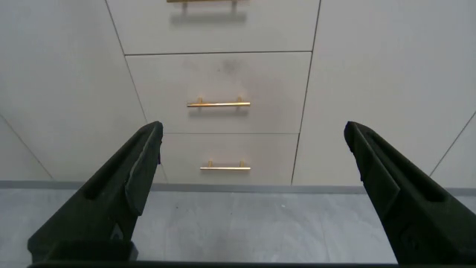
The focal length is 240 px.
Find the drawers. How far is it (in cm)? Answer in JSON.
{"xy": [219, 82], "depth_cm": 56.5}
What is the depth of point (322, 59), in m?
0.52
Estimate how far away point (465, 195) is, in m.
0.80
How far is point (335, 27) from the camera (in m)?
0.48
